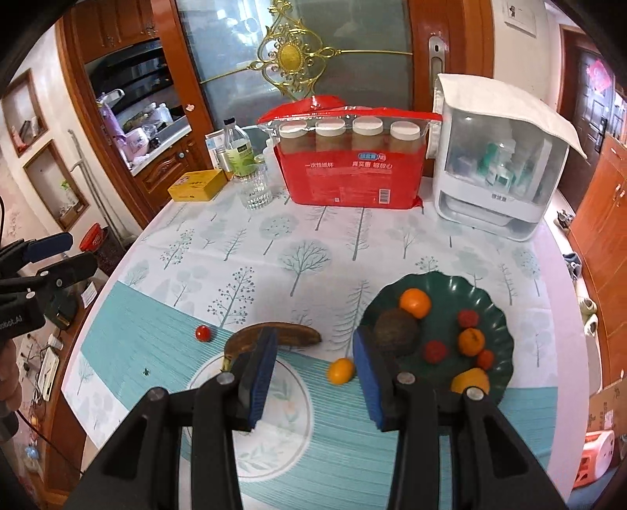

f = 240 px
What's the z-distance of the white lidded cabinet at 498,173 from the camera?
about 31.0cm
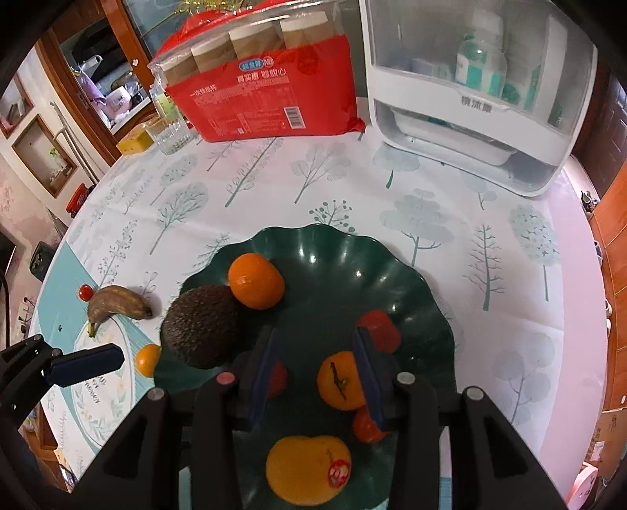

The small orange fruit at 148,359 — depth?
about 17.0cm
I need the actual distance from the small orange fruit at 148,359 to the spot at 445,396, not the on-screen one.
about 22.8cm
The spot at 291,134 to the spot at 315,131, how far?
about 3.9cm
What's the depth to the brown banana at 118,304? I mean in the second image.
about 20.4cm
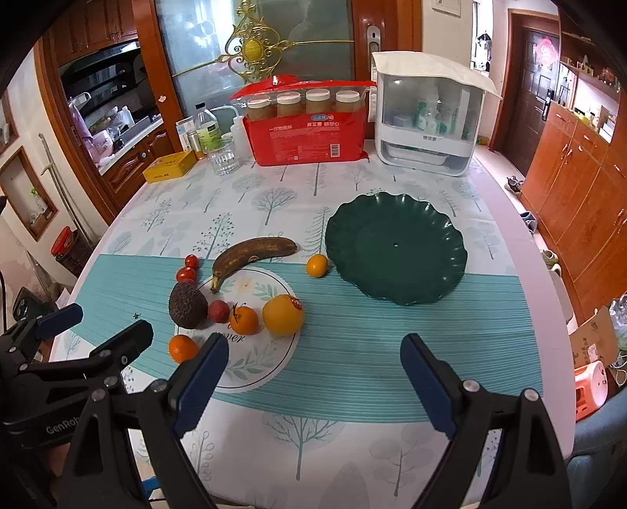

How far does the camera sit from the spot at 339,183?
about 51.2cm
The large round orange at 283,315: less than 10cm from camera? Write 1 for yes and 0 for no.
0
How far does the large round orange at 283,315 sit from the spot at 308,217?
about 22.8cm
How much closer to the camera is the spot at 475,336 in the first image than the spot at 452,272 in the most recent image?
7.0cm
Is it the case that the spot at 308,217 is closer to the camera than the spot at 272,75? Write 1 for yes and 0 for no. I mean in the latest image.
1
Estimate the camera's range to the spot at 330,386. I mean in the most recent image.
about 26.9cm
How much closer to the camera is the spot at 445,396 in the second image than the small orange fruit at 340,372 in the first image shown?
20.6cm
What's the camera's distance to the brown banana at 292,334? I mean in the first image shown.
about 31.5cm
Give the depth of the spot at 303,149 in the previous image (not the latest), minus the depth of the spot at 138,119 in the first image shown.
-81.8cm
